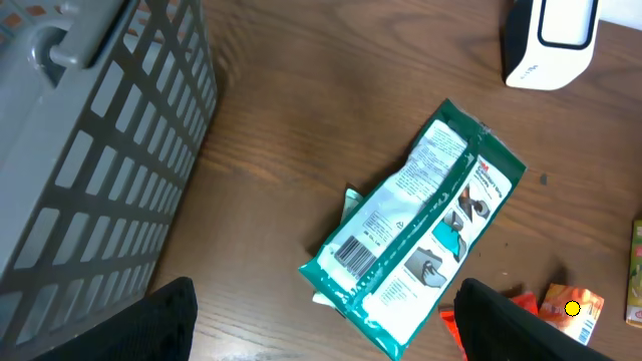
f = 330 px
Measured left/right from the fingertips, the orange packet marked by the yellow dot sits 0.27 metres right.
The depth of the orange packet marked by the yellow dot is 0.35 metres.
